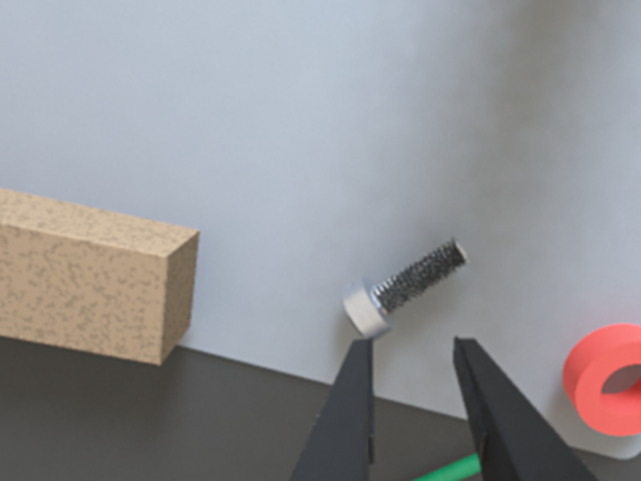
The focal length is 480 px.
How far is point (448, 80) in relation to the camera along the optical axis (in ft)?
0.69

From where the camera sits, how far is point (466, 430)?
0.871 ft

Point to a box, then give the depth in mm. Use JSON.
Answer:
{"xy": [28, 266], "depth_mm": 215}

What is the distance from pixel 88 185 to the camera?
244mm

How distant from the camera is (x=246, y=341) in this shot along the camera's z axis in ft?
0.85

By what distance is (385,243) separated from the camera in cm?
23.6

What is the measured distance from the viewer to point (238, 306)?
25.5 cm

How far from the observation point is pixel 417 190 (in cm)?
22.6

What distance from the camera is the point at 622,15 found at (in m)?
0.20

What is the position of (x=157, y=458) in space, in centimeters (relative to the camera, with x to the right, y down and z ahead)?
(-9.6, 13.3, 29.3)

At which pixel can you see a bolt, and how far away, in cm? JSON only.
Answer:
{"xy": [397, 291], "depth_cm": 22.1}
